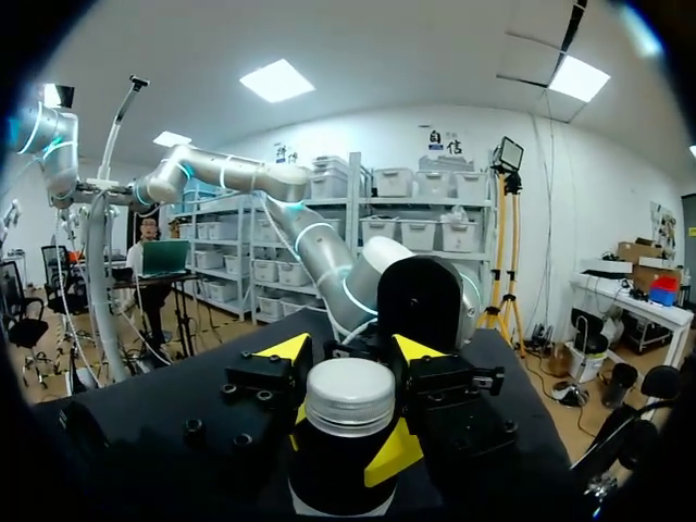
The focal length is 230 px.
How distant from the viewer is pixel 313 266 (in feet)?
1.459

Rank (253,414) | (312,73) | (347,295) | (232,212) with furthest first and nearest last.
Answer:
1. (232,212)
2. (312,73)
3. (347,295)
4. (253,414)

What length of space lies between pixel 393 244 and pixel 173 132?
4.158 meters

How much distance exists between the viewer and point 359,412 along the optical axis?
7.2 cm

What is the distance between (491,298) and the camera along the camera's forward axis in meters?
1.499

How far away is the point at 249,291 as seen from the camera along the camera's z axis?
2393 mm

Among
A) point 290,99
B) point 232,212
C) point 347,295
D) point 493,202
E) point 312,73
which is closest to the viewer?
point 347,295

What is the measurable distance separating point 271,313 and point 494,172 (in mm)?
2447

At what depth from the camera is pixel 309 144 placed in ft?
8.448

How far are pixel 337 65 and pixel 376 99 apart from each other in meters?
0.656

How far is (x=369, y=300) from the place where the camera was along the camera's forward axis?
1.095ft

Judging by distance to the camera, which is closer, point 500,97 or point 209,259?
point 500,97

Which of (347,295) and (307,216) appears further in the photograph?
(307,216)

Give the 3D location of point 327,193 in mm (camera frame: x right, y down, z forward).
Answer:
(-215, -537, 1923)

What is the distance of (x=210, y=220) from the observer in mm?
2762

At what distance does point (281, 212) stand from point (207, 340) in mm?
1906

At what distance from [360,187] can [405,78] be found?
122.0cm

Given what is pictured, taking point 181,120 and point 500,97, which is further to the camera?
point 181,120

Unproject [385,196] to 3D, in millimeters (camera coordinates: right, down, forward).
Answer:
(263, -475, 1794)

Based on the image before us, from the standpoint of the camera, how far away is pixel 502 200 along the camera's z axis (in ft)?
4.614

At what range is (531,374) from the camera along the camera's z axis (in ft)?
4.158

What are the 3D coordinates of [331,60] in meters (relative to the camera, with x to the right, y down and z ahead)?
(-0.194, -1.742, 1.492)

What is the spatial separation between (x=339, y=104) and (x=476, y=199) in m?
1.837
